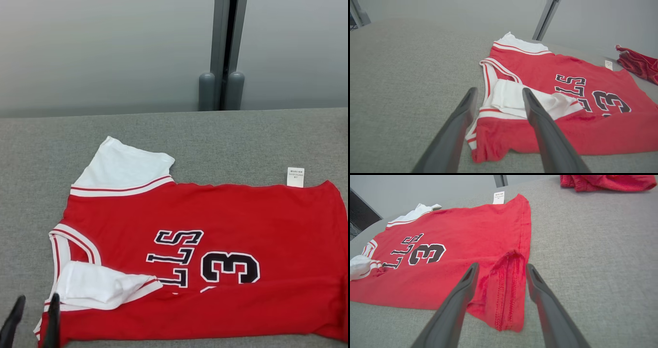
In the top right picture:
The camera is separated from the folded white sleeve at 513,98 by 17 centimetres.
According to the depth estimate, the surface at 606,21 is 66 centimetres from the camera.
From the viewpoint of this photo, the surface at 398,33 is 28 centimetres away.
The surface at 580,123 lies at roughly 17 centimetres from the camera.
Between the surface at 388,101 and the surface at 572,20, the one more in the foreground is the surface at 388,101.
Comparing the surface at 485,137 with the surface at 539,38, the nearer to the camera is the surface at 485,137.
